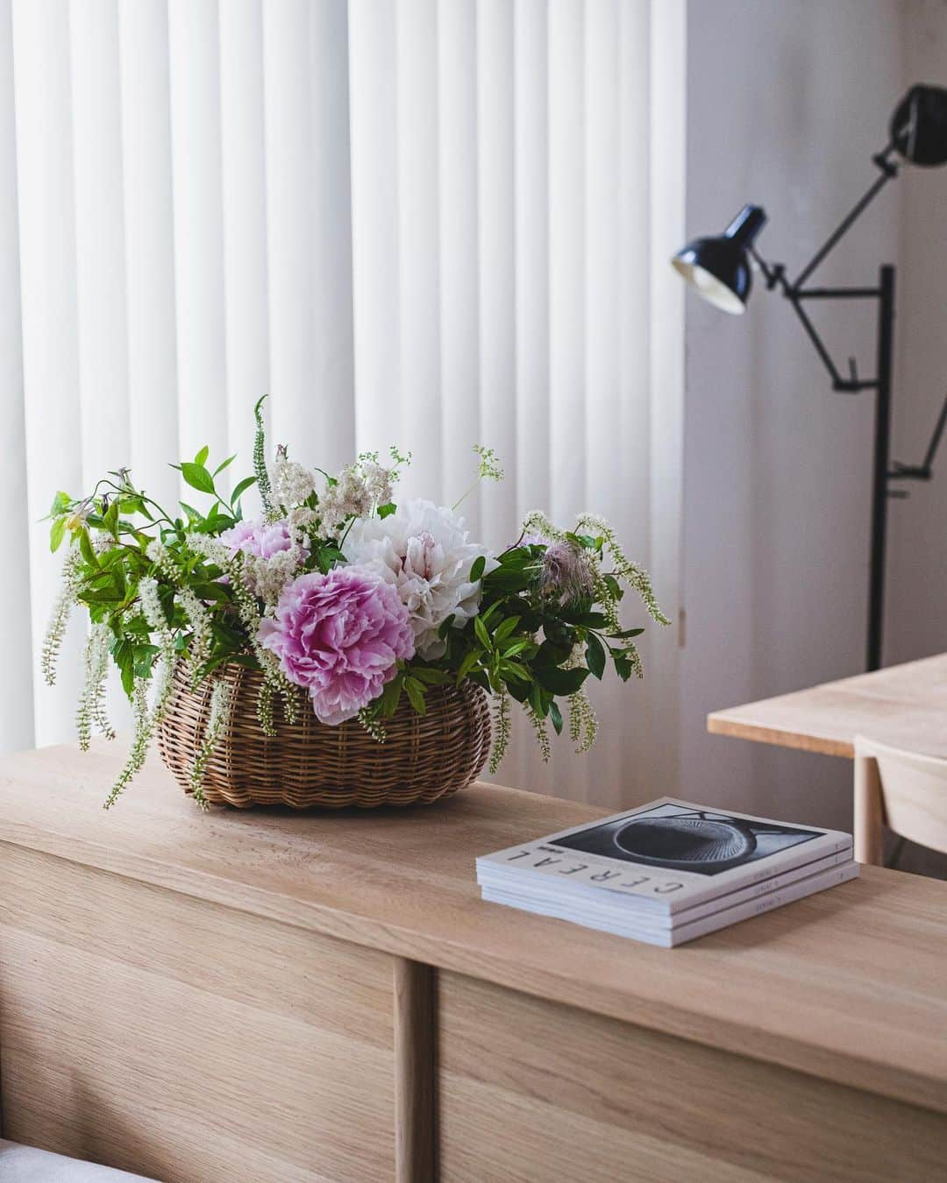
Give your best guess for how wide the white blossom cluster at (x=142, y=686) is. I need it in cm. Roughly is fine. 3 cm
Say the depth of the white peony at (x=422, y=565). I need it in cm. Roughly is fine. 178 cm
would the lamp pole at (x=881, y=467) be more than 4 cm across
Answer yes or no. no
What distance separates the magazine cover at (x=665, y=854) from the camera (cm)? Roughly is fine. 165 cm
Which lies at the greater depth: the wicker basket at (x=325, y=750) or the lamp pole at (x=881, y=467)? the lamp pole
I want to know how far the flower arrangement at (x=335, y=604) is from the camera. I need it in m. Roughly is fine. 1.73 m
